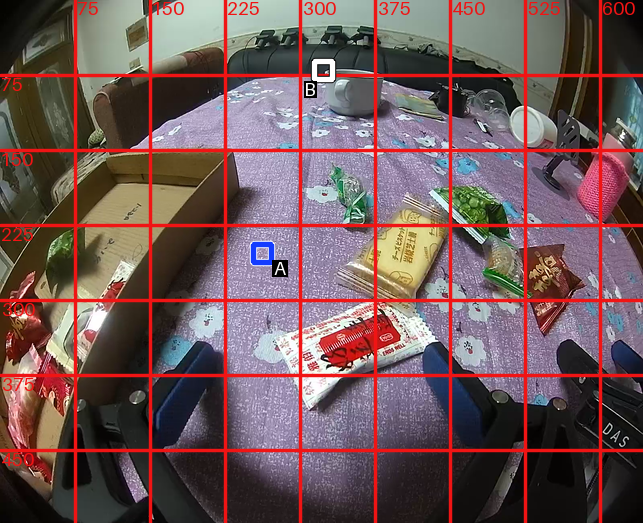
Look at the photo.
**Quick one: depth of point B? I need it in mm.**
1016 mm from the camera.

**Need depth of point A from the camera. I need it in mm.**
Roughly 150 mm from the viewpoint.

